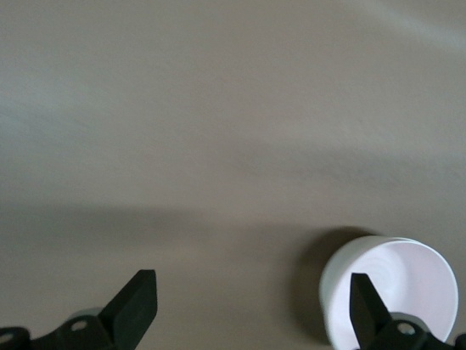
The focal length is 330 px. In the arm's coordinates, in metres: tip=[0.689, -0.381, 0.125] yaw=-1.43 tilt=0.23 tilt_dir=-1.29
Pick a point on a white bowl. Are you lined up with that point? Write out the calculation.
White bowl: at (412, 277)
Where the gripper would land: (231, 232)
Error right in the image ≈ 0.159 m
Error up in the image ≈ -0.048 m
Image right, in the arm's axes = (cos(yaw), sin(yaw)) = (cos(-1.43), sin(-1.43)) = (0.140, -0.990)
Image up, in the arm's axes = (-sin(yaw), cos(yaw)) = (0.990, 0.140)
Move = error right × image right + error up × image up = 0.159 × (0.140, -0.990) + (-0.048) × (0.990, 0.140) = (-0.025, -0.164) m
Target = tip + move = (0.689, -0.381) + (-0.025, -0.164) = (0.664, -0.545) m
Distance to move = √((-0.025)² + (-0.164)²) = 0.166 m
Lined up (within 0.02 m)? 0.166 ≥ 0.02, so no
